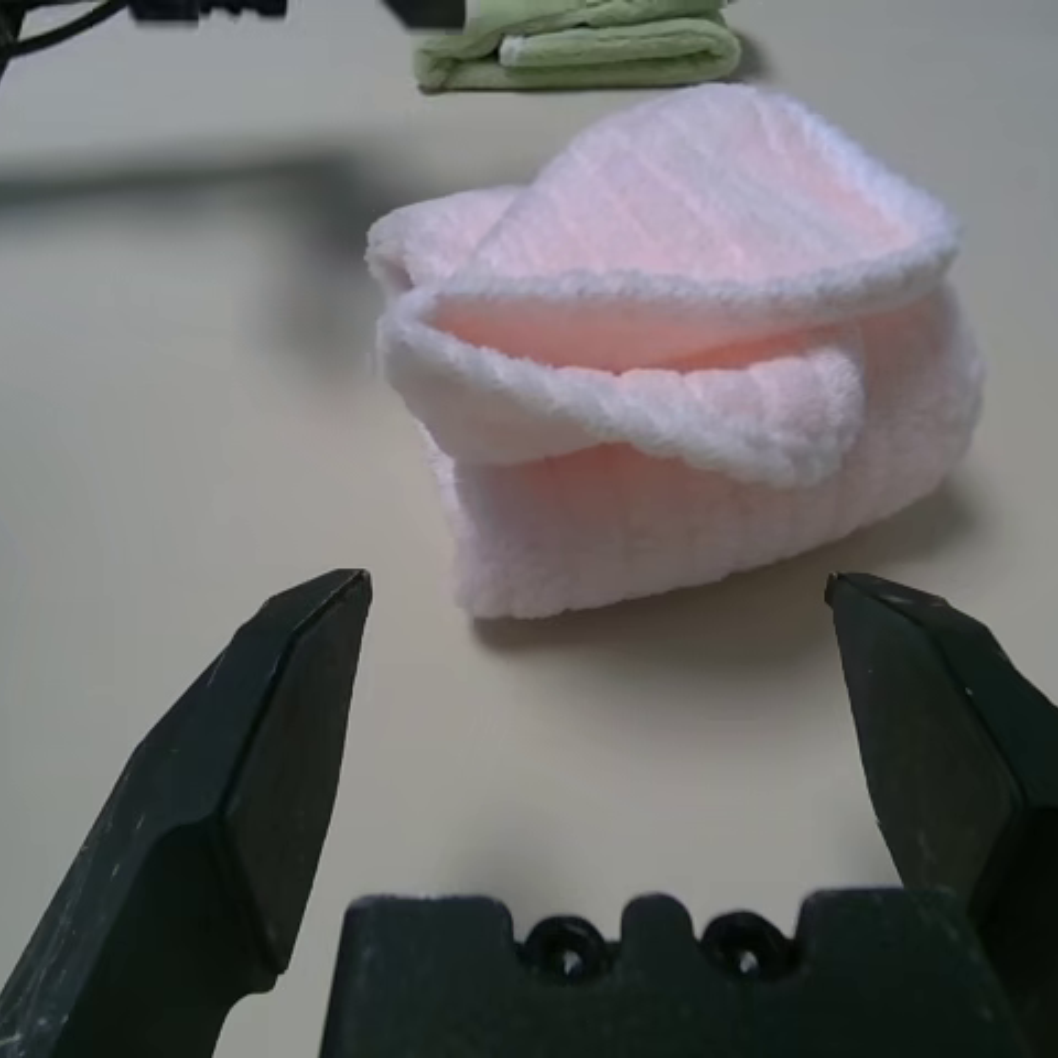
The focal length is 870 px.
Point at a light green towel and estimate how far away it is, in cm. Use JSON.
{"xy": [519, 42], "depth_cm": 44.0}
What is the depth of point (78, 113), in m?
0.423
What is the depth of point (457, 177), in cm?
37.0
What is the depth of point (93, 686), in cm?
18.6
